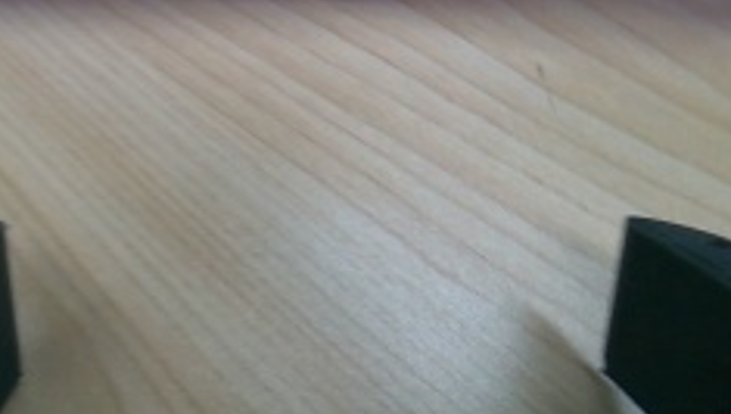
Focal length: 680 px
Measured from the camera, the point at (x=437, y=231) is 11 cm away.
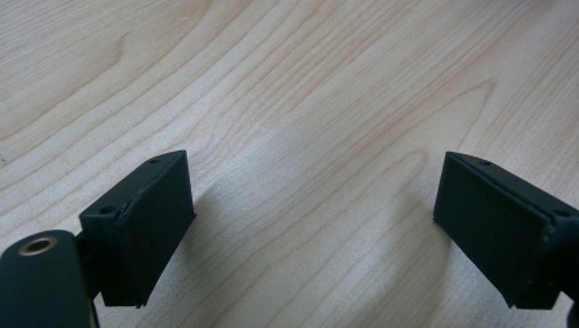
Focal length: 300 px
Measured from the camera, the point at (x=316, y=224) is 10 cm away.
